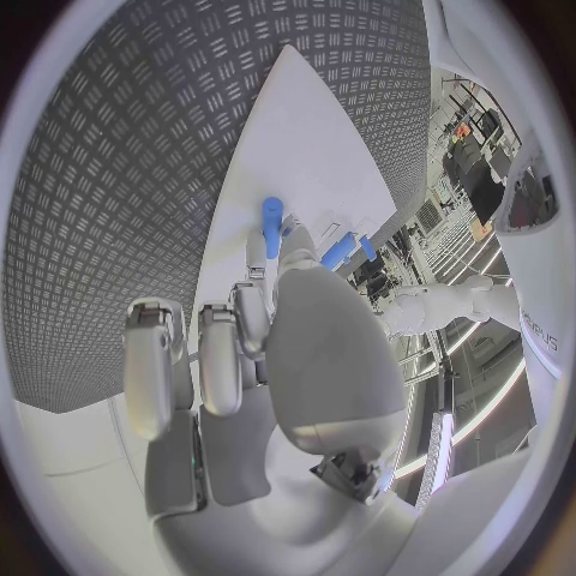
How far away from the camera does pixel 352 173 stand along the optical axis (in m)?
0.13

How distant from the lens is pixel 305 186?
114 mm

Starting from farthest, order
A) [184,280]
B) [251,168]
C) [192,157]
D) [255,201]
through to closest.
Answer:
[184,280] → [255,201] → [251,168] → [192,157]

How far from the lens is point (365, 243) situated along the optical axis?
280 millimetres

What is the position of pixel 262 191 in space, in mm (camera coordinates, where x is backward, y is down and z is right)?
(-99, -50, -14)

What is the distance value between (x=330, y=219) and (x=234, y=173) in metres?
0.12

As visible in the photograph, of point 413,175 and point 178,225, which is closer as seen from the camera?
point 178,225

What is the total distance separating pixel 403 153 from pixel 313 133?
0.15m

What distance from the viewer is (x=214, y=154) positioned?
6.7cm

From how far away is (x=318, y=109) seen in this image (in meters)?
0.07

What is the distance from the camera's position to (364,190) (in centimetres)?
16.0

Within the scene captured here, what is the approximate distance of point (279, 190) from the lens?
104 mm

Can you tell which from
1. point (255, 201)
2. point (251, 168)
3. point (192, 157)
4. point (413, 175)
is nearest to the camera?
point (192, 157)

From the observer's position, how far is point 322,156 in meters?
0.10

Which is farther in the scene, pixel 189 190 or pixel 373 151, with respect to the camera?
pixel 373 151

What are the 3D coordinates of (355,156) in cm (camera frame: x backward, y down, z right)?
(-11.1, -8.8, 6.1)

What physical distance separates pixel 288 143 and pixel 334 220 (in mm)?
98

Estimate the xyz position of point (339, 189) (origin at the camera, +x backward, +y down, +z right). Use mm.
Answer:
(-135, -73, 52)

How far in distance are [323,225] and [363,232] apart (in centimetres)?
15.3

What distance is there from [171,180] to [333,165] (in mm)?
110

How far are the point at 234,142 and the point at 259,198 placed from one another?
3.8 cm

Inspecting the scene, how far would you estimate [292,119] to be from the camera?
6.8 cm

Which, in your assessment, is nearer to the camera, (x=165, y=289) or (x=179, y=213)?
(x=179, y=213)
